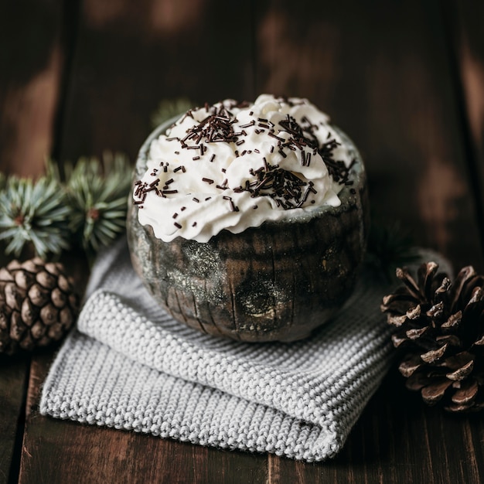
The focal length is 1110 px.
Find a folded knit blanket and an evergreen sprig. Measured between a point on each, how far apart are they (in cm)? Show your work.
Folded knit blanket: at (216, 371), depth ≈ 48.2 cm
Evergreen sprig: at (97, 198), depth ≈ 55.9 cm
Difference across the image ≈ 10.0 cm
Depth difference = 55.9 - 48.2 = 7.7 cm
Straight-line distance = √(difference across the image² + depth difference²) = √(10.0² + 7.7²) = 12.6 cm
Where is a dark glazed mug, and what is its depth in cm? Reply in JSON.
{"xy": [259, 266], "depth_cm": 46.1}
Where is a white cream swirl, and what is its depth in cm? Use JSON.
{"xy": [241, 168], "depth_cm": 45.8}
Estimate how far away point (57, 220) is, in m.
0.55
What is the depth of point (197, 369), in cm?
48.4
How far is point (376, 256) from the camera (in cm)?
53.7
